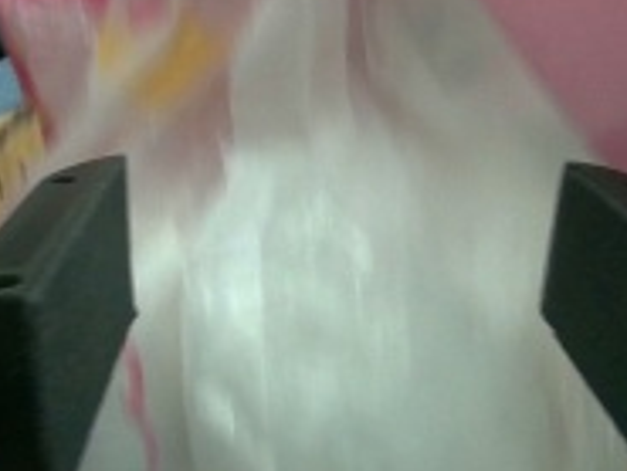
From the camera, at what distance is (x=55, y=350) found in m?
0.074

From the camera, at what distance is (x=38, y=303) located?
69mm

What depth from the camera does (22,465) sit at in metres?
0.073

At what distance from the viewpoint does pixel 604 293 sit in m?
0.093

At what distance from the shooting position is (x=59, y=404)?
7.6 cm

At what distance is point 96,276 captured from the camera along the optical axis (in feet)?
0.289

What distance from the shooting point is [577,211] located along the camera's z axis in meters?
0.100
